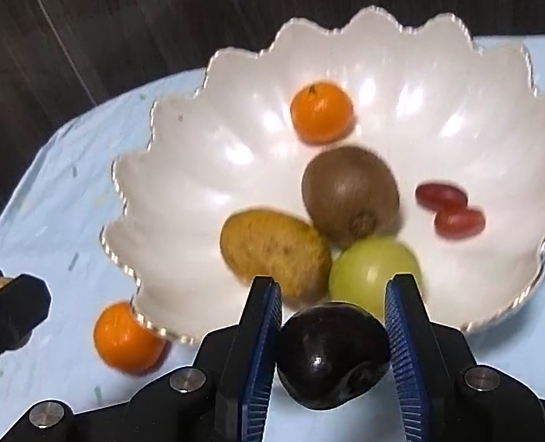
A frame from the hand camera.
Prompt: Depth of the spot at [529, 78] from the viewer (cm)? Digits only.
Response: 25.3

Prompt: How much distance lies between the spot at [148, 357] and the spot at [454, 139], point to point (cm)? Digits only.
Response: 24.5

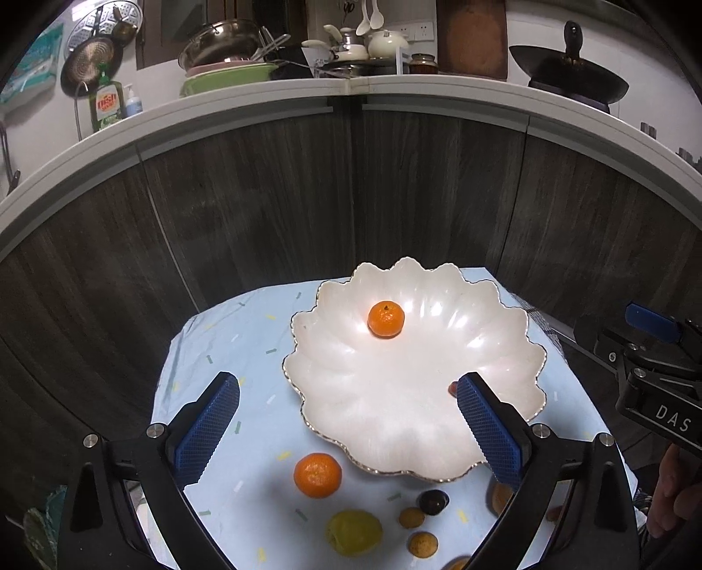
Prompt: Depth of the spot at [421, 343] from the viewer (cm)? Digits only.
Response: 33.6

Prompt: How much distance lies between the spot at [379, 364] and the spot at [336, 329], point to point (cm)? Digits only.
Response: 6.9

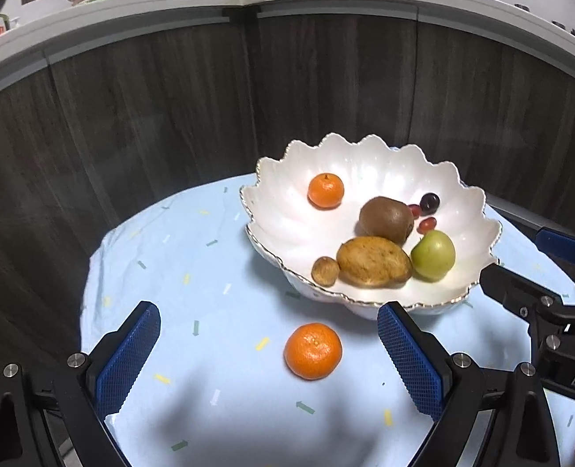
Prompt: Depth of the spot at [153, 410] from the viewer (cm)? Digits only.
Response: 16.5

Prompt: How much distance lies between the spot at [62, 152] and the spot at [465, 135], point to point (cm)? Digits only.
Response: 68.2

